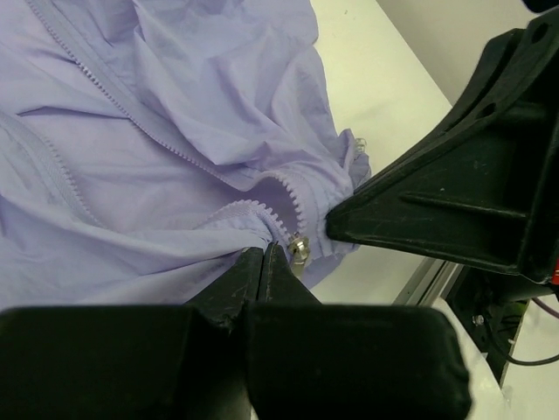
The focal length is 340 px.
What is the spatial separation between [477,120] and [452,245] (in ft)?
0.173

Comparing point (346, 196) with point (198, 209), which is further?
point (198, 209)

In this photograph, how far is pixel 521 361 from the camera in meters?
0.390

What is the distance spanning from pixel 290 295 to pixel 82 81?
0.796ft

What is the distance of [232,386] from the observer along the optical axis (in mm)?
65

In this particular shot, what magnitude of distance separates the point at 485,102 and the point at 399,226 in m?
0.060

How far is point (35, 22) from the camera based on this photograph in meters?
0.241

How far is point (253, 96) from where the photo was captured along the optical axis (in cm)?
30.7

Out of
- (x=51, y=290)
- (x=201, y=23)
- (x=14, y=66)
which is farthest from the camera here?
(x=201, y=23)

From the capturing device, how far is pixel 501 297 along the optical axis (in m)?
0.401

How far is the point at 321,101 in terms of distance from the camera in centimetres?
35.2

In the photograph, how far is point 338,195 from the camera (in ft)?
0.505

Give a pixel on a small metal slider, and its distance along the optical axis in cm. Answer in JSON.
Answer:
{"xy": [300, 248], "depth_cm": 14.5}

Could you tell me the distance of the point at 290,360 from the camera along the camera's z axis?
31 mm

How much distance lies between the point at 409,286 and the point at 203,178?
9.28 inches

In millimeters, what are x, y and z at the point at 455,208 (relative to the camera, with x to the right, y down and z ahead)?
(74, -2, 144)

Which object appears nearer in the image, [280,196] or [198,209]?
[280,196]

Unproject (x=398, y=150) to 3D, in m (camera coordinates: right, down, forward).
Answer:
(0.155, -0.082, 0.446)
